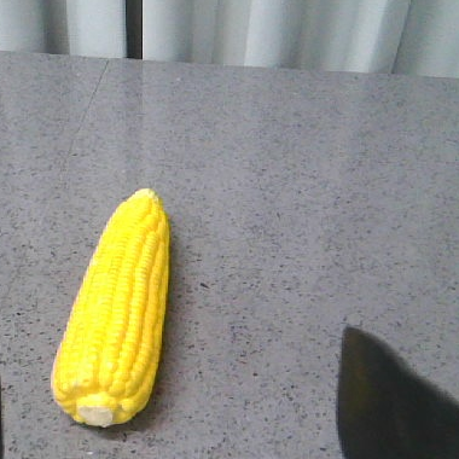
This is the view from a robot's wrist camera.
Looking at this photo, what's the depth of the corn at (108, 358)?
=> 28.3 centimeters.
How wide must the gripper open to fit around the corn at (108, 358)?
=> 4.8 centimeters.
